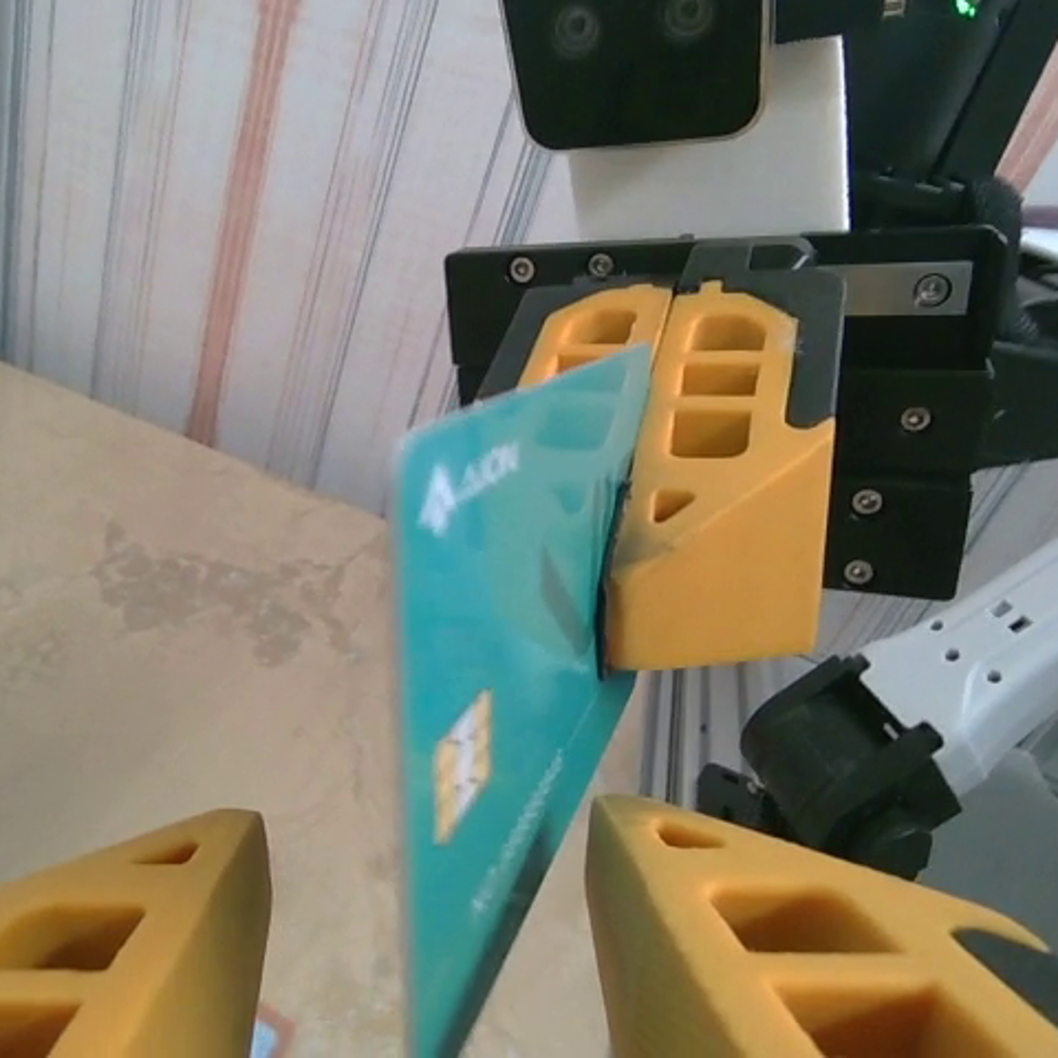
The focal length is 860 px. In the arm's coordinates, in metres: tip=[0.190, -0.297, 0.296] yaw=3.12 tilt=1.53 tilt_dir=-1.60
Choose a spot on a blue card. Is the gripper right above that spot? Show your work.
Blue card: pixel (512, 486)
Where the gripper would land: (419, 837)
Gap right in the image ≈ -0.001 m
Gap up in the image ≈ 0.009 m
Image right, in the arm's axes = (cos(yaw), sin(yaw)) = (cos(3.12), sin(3.12)) = (-1.000, 0.022)
Image up, in the arm's axes = (-sin(yaw), cos(yaw)) = (-0.022, -1.000)
Move = gap right · image right + gap up · image up = -0.001 · (-1.000, 0.022) + 0.009 · (-0.022, -1.000) = (0.001, -0.009) m
Target = tip + move = (0.190, -0.297) + (0.001, -0.009) = (0.191, -0.306) m
Length of the move = √(0.001² + (-0.009)²) = 0.009 m
Lined up (within 0.02 m)? 0.009 < 0.02, so yes
